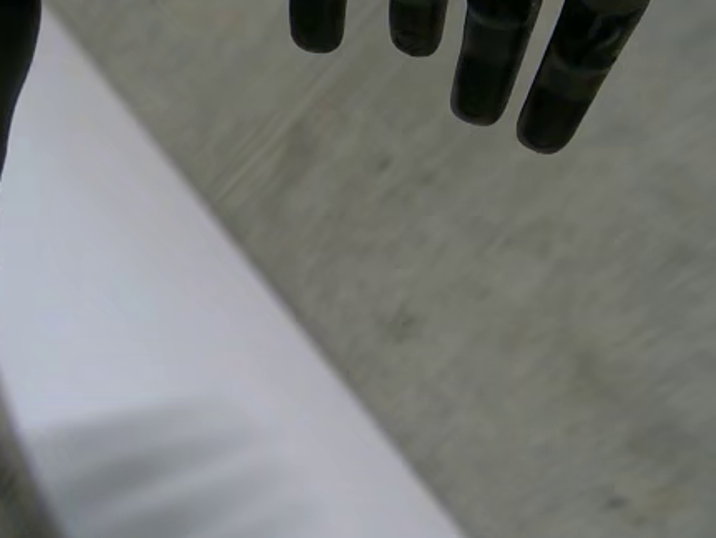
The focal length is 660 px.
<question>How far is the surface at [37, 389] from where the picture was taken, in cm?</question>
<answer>31.0 centimetres.</answer>
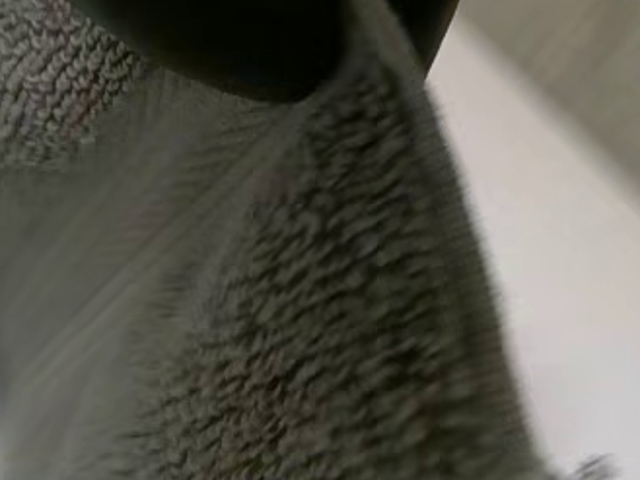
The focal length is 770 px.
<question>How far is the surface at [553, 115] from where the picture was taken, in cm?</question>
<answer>66.5 centimetres.</answer>
